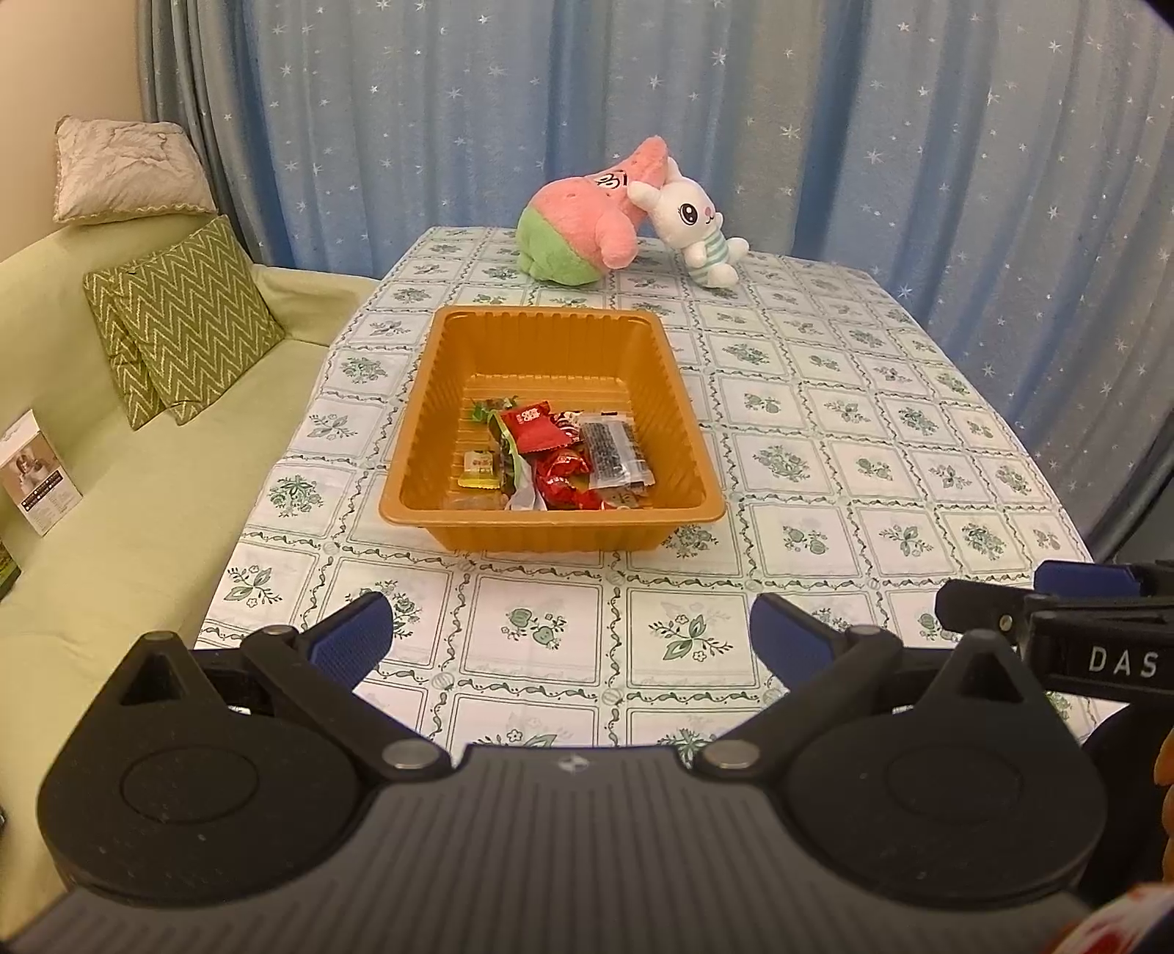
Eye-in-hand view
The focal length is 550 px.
far object the orange basket vs the white plush rabbit: The white plush rabbit.
